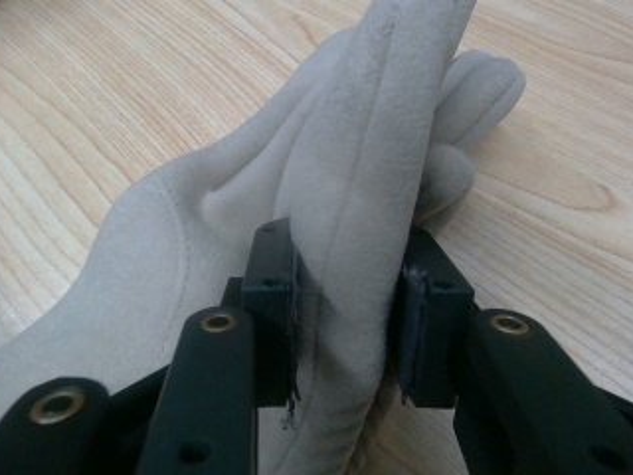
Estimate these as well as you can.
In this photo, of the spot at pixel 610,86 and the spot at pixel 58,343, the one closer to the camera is the spot at pixel 58,343.
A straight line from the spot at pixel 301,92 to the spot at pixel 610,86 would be 10.8 cm long.
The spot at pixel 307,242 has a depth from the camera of 8.7 cm.
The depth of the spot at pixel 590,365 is 11.2 cm.
